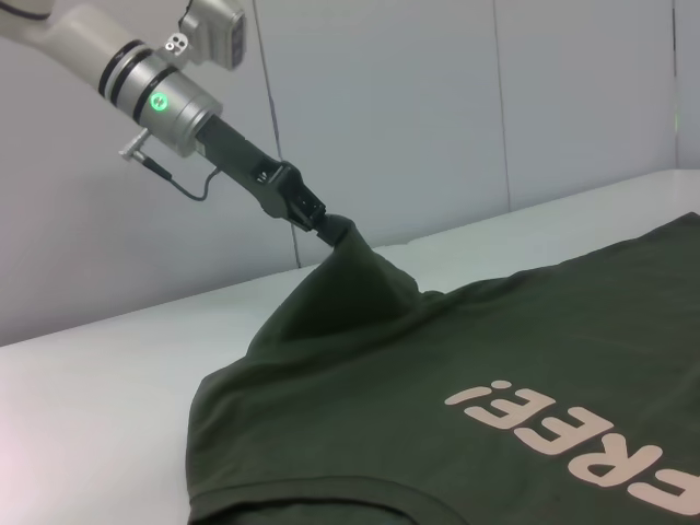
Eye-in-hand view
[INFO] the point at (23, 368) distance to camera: 664 millimetres
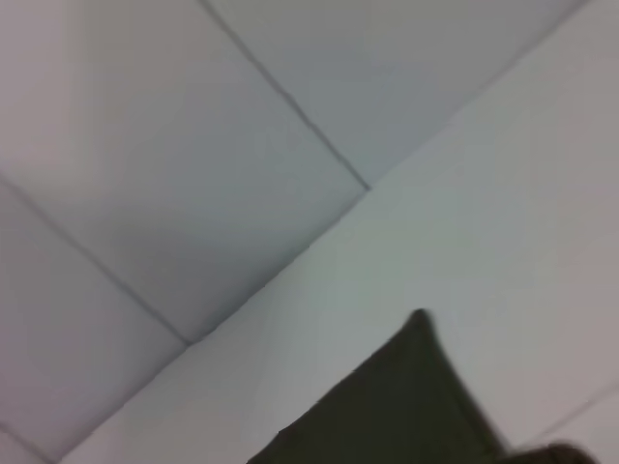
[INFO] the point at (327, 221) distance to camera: 883 millimetres
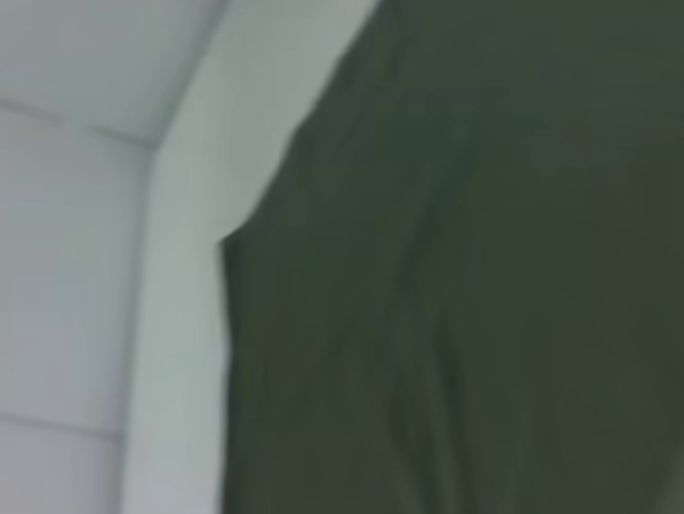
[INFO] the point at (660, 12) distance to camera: 368 millimetres
